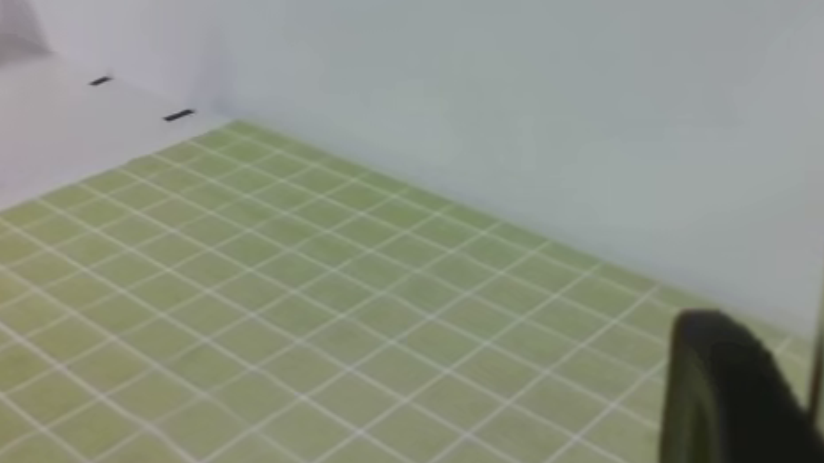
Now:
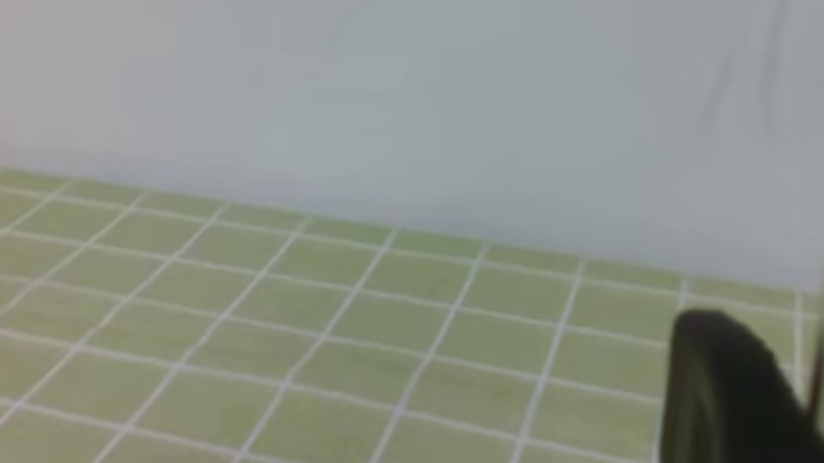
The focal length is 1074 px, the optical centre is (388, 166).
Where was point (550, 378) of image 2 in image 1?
out of view
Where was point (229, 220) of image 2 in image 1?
[794, 350]
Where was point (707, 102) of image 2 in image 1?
out of view
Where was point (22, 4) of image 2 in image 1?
[649, 145]
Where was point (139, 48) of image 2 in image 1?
[740, 197]
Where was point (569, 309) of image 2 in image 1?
out of view
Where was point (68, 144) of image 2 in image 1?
[659, 254]
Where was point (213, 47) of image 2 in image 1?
[808, 210]
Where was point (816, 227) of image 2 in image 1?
out of view
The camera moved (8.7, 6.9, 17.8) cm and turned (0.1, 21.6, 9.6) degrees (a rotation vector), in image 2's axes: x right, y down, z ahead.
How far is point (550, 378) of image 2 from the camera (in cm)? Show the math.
Same point in image 1: out of view, so can't triangulate
Estimated depth: about 44.1 cm
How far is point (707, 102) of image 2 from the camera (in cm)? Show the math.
Same point in image 1: out of view, so can't triangulate
Estimated depth: about 48.8 cm
